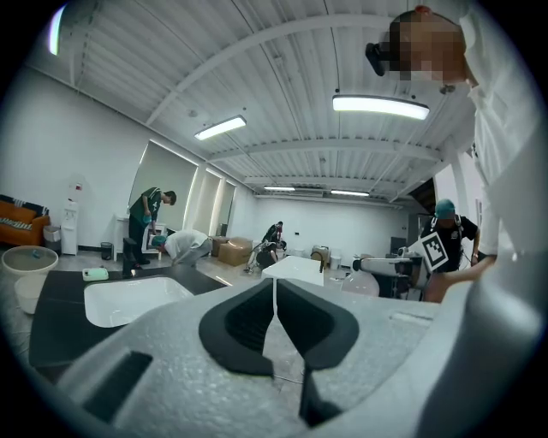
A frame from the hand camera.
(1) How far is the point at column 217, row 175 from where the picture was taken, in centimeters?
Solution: It's 412.0 centimeters away.
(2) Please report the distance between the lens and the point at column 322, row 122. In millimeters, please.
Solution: Estimated at 1801 millimeters.
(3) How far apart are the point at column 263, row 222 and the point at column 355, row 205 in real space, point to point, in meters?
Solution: About 3.710 meters apart.
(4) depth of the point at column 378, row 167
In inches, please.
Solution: 101.3 inches or so.
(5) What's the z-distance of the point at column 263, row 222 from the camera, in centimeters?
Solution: The camera is 543.0 centimeters from the point at column 263, row 222.
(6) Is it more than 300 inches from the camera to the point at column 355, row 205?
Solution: nope
